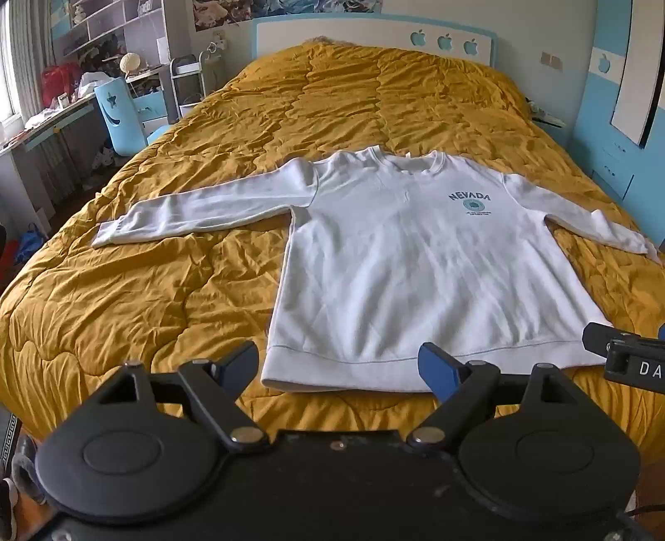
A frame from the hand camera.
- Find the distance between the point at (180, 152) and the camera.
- 0.770 m
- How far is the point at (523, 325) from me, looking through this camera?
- 0.340 m
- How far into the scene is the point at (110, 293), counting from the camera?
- 0.366 m
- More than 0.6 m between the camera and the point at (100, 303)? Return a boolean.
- False
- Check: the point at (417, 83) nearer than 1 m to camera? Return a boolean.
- False
